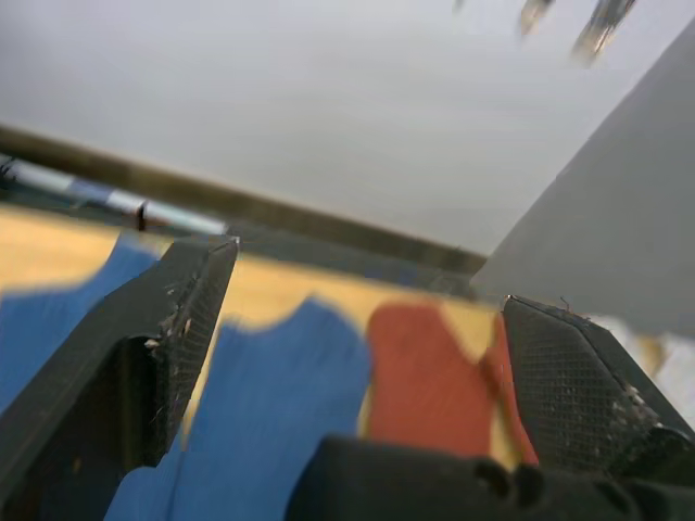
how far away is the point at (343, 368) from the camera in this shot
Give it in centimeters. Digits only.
26.4

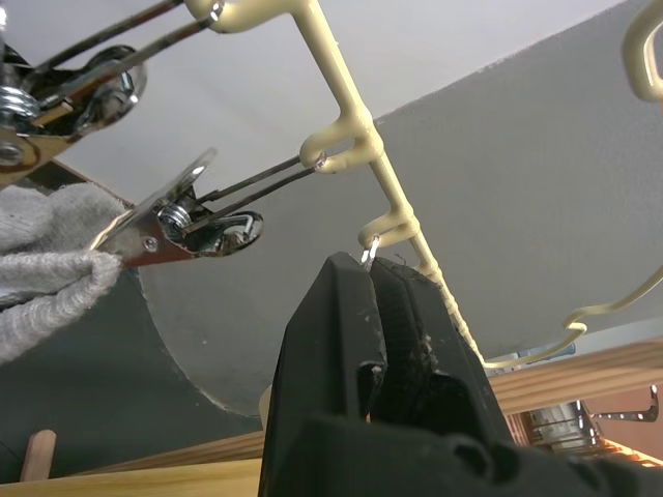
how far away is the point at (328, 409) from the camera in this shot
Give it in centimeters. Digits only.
6.1

